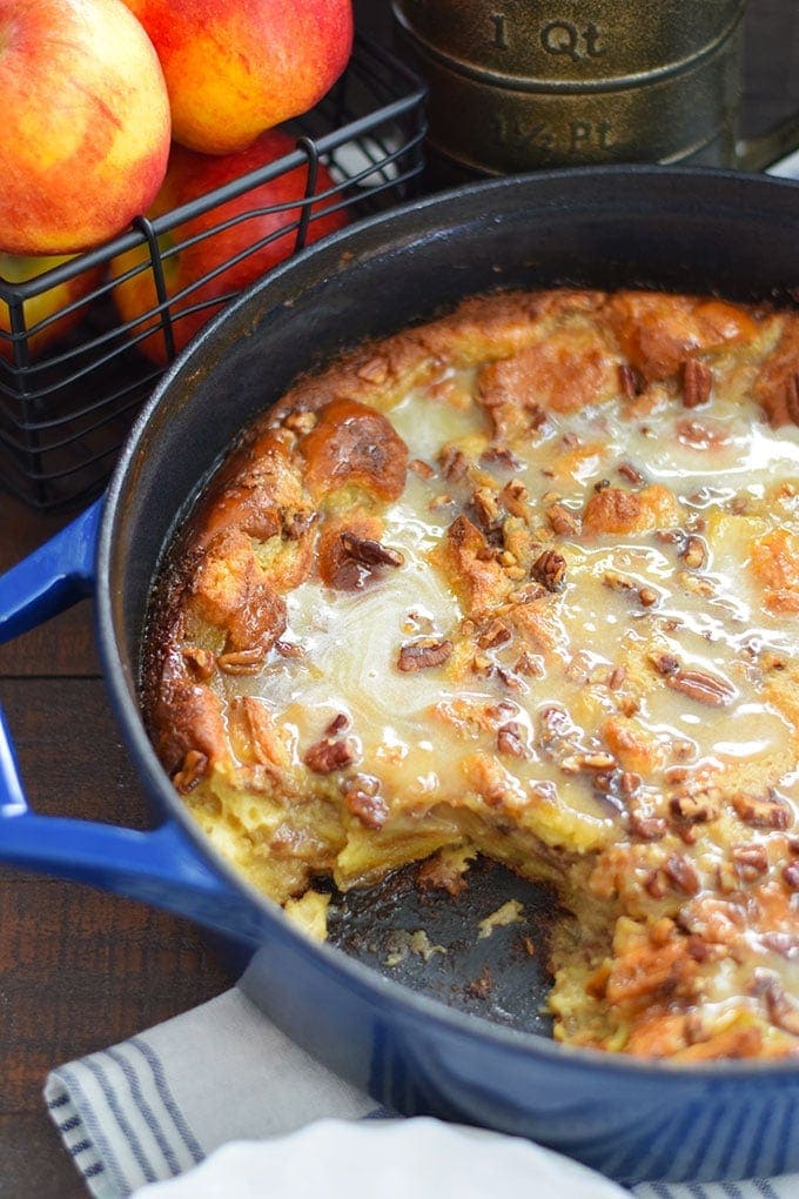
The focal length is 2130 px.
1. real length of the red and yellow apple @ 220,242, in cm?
7.5 cm
